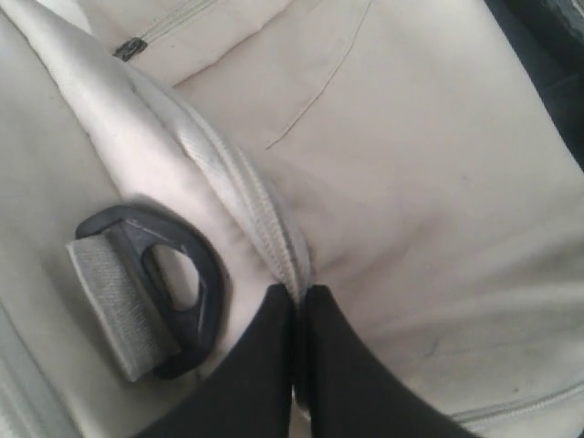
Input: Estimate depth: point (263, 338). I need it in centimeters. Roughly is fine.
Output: ~9 centimeters
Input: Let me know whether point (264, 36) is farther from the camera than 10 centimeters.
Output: Yes
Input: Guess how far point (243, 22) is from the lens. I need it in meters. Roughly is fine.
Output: ~0.31 meters
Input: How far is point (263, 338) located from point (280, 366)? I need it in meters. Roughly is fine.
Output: ~0.01 meters
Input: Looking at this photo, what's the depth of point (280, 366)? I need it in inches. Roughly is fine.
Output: ~3 inches
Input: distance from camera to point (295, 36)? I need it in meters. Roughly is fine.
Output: ~0.30 meters
